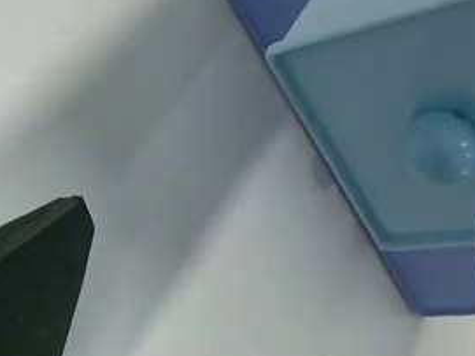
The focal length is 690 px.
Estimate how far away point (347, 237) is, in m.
0.34
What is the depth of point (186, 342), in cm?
23.9
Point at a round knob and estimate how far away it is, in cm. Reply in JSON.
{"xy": [446, 146], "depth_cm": 16.4}
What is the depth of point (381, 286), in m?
0.36
